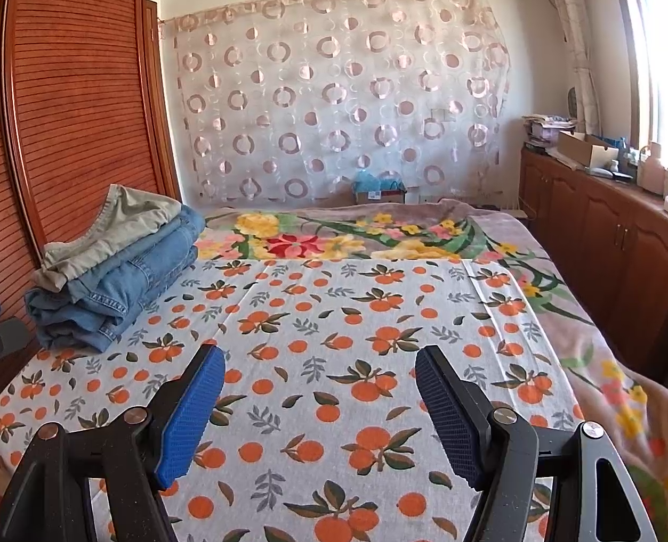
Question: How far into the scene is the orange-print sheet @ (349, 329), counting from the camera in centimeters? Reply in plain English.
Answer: From where the picture was taken, the orange-print sheet @ (349, 329) is about 43 cm away.

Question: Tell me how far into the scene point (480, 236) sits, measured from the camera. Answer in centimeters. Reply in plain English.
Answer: In camera coordinates, point (480, 236) has a depth of 122 cm.

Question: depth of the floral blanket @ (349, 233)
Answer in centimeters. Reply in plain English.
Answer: The distance between the camera and the floral blanket @ (349, 233) comes out to 130 cm.

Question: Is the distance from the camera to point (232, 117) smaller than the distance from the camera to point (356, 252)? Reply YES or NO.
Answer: NO.

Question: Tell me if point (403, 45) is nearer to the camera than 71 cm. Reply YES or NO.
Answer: NO.

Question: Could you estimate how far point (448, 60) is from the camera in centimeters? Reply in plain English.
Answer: Point (448, 60) has a depth from the camera of 174 cm.

